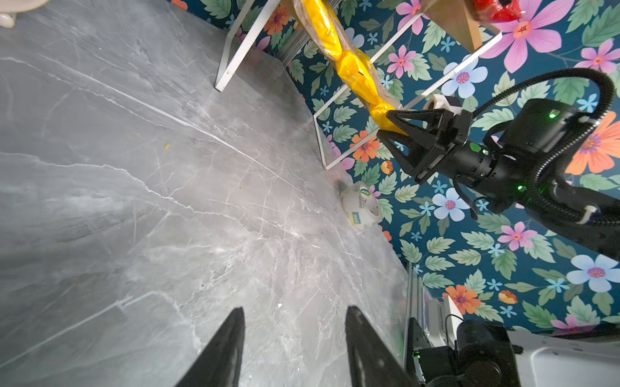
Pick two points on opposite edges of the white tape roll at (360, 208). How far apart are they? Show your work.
Real size ≈ 9.4 cm
Opposite edges: (353, 184), (367, 225)
Size in the image = √((367 - 353)² + (225 - 184)²) = 43 px
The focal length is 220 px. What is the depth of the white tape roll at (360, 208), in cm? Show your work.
Distance = focal length · real size / size in the image = 220 · 9.4 / 43 = 48.1 cm
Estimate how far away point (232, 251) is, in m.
0.235
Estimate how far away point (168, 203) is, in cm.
20.8
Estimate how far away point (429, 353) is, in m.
0.372
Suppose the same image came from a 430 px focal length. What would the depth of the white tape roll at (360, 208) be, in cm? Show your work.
Distance = focal length · real size / size in the image = 430 · 9.4 / 43 = 94.0 cm
